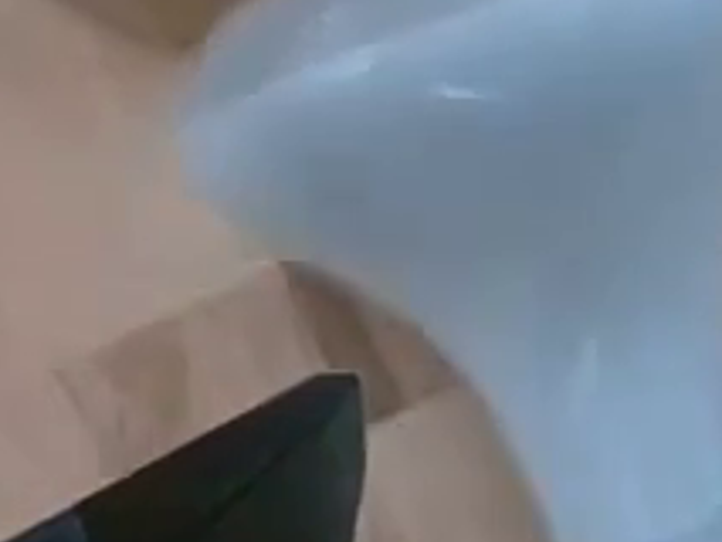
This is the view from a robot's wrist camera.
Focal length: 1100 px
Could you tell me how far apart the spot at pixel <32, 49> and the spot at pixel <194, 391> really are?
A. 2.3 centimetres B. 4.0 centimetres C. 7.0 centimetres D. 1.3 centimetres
C
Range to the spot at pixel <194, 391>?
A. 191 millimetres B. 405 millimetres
A
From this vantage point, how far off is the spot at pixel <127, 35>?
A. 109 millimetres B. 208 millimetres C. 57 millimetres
B
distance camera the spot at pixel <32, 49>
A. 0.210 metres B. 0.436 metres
A
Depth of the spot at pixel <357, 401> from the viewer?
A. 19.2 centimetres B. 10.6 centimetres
B
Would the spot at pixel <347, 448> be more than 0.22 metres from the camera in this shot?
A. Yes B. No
B
